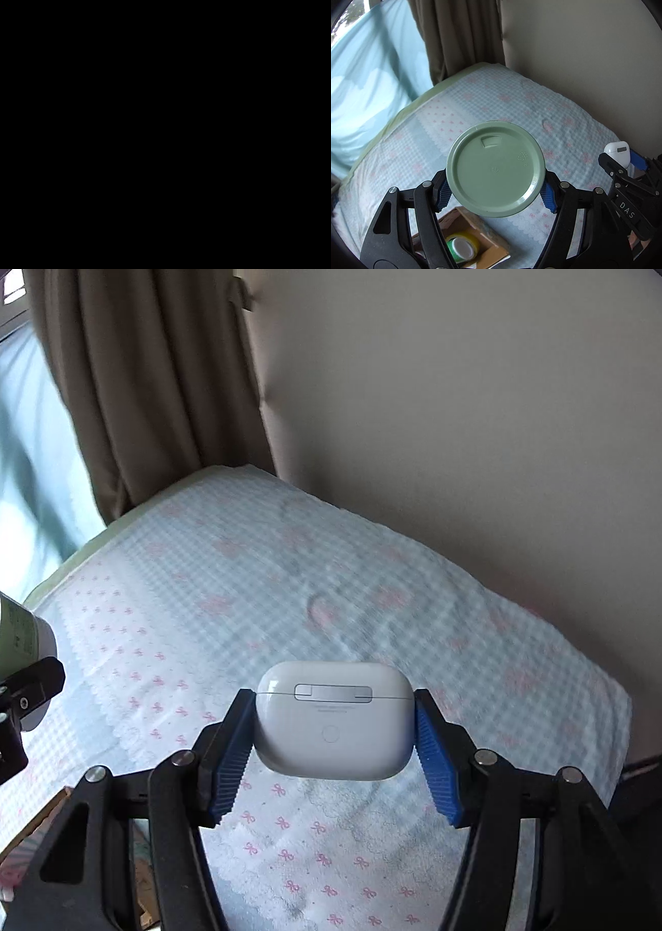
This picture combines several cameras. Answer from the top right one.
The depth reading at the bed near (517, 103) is 50.5 cm.
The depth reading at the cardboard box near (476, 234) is 26.1 cm.
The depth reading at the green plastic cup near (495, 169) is 7.9 cm.
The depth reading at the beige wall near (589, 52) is 38.4 cm.
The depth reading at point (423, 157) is 39.7 cm.
